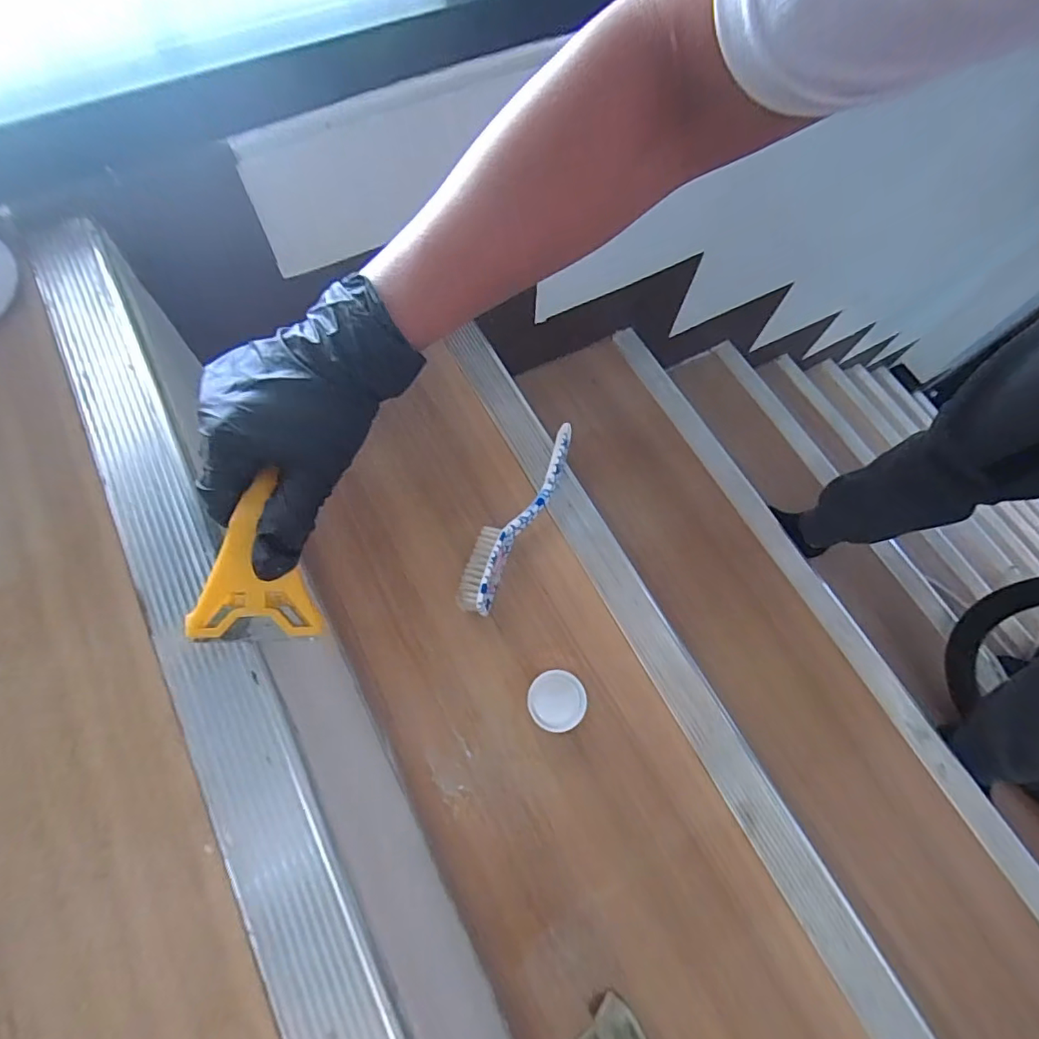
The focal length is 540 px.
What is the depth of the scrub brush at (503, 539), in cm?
50.8
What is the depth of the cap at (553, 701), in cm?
45.7
